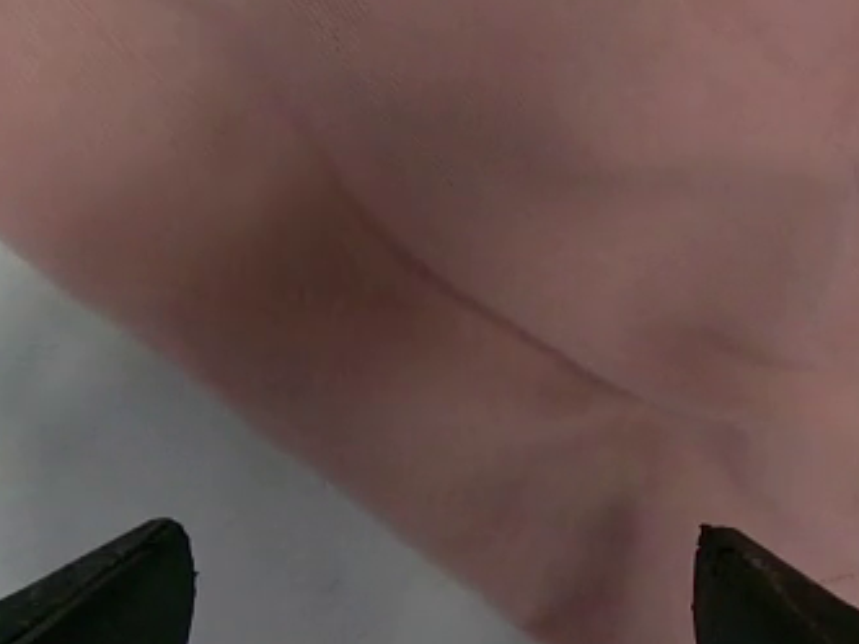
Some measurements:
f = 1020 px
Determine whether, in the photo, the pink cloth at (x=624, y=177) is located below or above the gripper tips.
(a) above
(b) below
a
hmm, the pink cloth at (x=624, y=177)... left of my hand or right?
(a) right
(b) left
a
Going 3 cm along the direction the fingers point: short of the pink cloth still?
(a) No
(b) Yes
b
